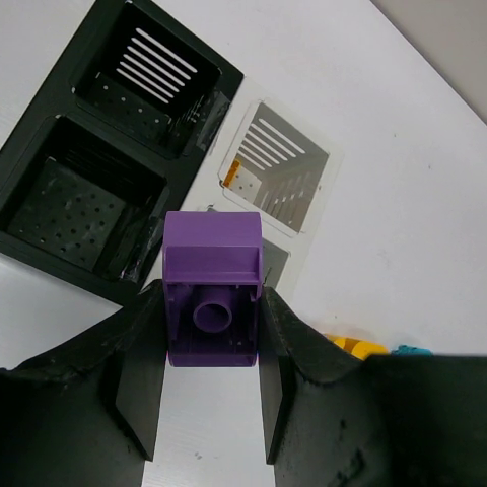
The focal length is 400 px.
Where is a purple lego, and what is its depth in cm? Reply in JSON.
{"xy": [212, 248], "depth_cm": 12.6}
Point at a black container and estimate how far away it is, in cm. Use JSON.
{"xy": [103, 152], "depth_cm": 26.2}
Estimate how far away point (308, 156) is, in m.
0.338
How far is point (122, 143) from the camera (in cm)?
24.7
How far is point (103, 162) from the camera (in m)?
0.281
